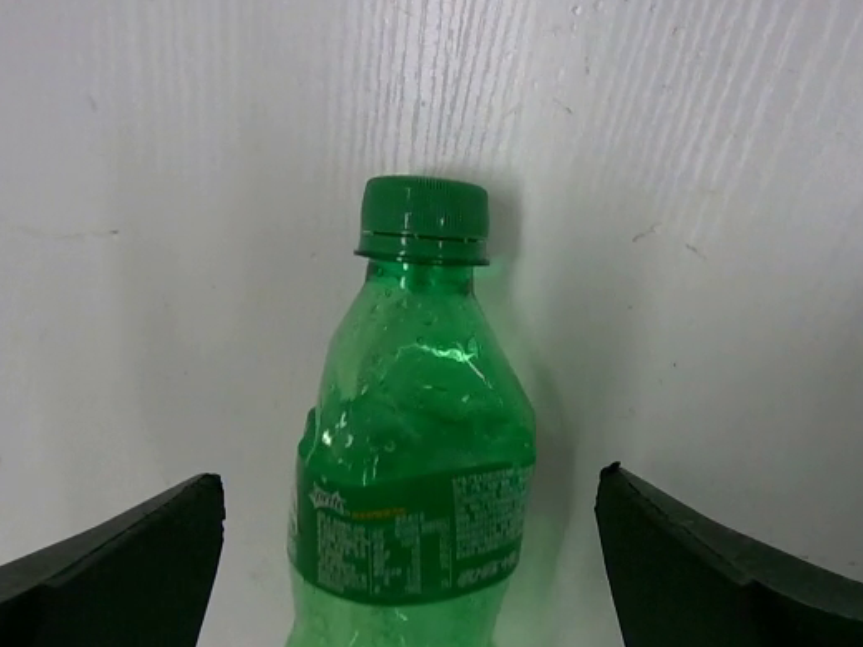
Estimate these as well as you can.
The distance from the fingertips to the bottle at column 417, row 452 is 9 millimeters.
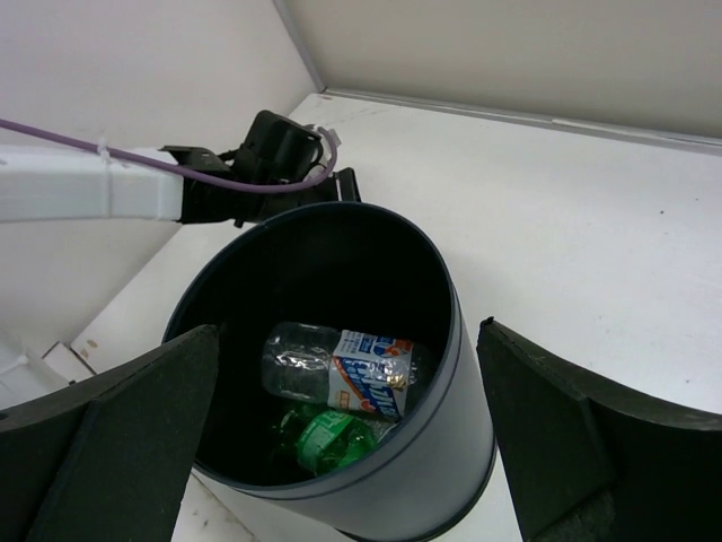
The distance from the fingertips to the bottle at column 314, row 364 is 259 millimeters.
